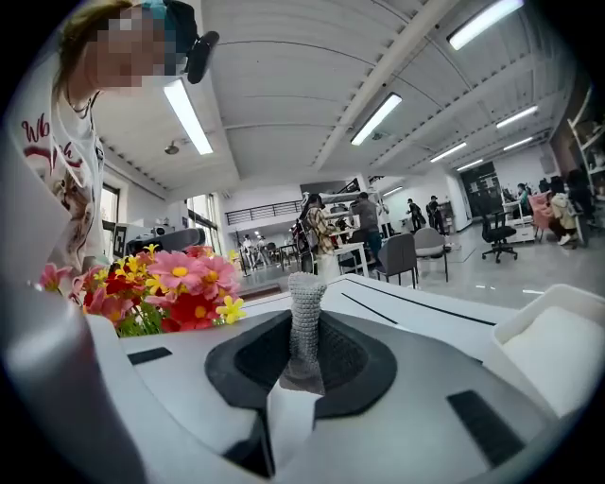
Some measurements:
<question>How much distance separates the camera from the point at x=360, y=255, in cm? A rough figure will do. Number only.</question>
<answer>220</answer>
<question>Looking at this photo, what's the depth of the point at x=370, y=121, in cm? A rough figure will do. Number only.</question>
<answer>171</answer>
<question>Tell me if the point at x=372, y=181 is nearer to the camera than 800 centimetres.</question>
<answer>yes</answer>
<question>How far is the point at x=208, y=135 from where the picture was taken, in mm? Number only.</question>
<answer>1699</answer>
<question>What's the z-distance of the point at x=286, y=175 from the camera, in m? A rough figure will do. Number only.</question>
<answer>3.53</answer>
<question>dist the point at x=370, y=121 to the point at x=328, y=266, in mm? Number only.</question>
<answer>2300</answer>
